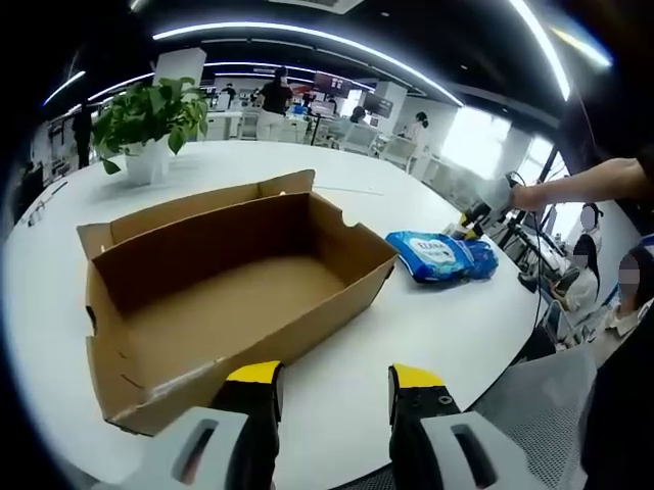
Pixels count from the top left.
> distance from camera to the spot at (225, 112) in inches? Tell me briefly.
Around 88.4 inches.
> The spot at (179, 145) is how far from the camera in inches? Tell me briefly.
The camera is 13.1 inches from the spot at (179, 145).
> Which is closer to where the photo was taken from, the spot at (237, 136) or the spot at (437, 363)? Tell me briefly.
Should be the spot at (437, 363).
